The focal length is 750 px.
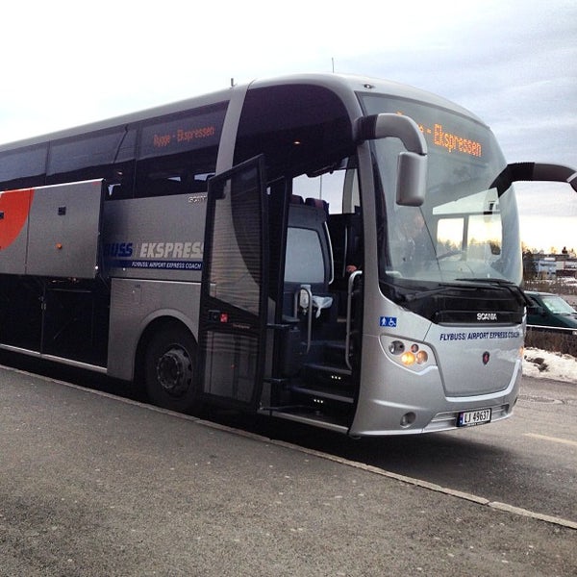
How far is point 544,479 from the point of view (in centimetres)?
626

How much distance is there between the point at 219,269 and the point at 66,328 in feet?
11.3

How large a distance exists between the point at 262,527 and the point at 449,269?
2.98 meters

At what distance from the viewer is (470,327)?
6504mm

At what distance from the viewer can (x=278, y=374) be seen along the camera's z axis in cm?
685

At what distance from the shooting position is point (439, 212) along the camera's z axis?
648 cm

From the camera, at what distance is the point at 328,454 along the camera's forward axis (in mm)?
6535

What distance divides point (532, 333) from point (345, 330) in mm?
10420

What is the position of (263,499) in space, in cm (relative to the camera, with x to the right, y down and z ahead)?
(-16, 142, 502)

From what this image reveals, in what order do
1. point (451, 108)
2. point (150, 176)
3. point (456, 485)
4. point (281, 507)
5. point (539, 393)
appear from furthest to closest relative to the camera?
1. point (539, 393)
2. point (150, 176)
3. point (451, 108)
4. point (456, 485)
5. point (281, 507)

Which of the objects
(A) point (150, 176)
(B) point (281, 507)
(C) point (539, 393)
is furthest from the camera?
(C) point (539, 393)

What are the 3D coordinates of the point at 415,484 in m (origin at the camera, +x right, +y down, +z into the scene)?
(0.93, 1.43, 5.47)

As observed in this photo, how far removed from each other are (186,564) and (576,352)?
12.8 metres

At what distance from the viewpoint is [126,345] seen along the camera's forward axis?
8633 mm

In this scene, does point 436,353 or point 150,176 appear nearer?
point 436,353

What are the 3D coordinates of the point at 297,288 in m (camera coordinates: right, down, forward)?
(0.09, 0.00, 7.22)

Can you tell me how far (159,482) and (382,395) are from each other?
1911 mm

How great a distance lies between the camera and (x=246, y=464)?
5.86m

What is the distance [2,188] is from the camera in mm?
11297

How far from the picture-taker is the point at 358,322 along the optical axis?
6215mm

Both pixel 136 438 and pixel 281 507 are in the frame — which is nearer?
pixel 281 507

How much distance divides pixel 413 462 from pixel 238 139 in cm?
355

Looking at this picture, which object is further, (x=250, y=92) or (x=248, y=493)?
(x=250, y=92)
